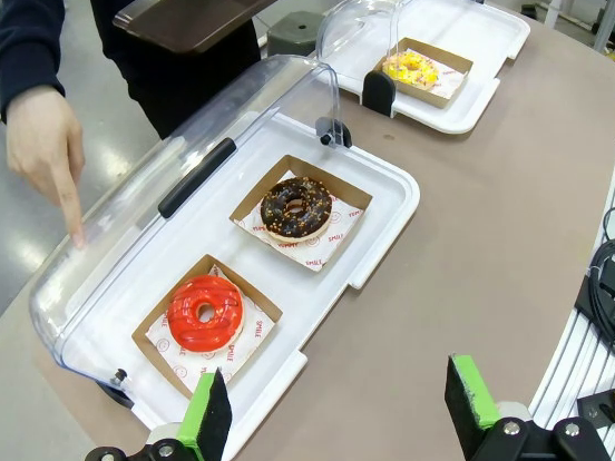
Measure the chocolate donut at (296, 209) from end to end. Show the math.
Real size ~ 9.1 cm
Opposite edges: (261, 209), (331, 209)
Size in pixels = 331 - 261 = 70 px
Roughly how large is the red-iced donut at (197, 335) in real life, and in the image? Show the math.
Real size ~ 9.0 cm
Opposite edges: (205, 275), (205, 351)
Size in pixels = 351 - 275 = 76 px
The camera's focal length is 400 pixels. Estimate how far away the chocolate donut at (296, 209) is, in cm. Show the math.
Depth = focal length * real size / size in pixels = 400 * 9.1 / 70 = 52.0 cm
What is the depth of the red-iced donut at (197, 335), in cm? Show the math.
Depth = focal length * real size / size in pixels = 400 * 9.0 / 76 = 47.4 cm
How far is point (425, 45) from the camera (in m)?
0.666
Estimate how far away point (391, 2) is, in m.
0.496
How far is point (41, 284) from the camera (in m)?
0.324
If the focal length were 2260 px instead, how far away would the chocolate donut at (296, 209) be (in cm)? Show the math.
Depth = focal length * real size / size in pixels = 2260 * 9.1 / 70 = 293.8 cm
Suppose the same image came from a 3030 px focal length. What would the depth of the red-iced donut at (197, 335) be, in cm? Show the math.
Depth = focal length * real size / size in pixels = 3030 * 9.0 / 76 = 358.8 cm
